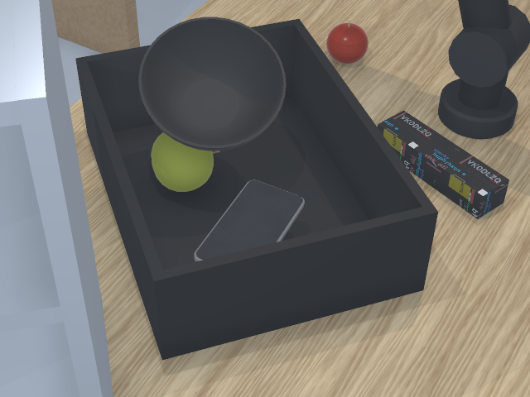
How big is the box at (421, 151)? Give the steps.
True size ≈ 18.6 cm
Opposite edges: (379, 123), (500, 204)
Size in the image = √((500 − 379)² + (204 − 123)²) = 146 px
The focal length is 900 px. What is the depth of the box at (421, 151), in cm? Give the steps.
Distance from the camera = focal length × true size ÷ size in the image = 900 × 18.6 ÷ 146 = 114.7 cm
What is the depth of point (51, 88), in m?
0.53
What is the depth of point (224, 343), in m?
0.95
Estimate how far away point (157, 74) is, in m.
1.08
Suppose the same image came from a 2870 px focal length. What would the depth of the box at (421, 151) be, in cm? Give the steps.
Distance from the camera = focal length × true size ÷ size in the image = 2870 × 18.6 ÷ 146 = 365.6 cm
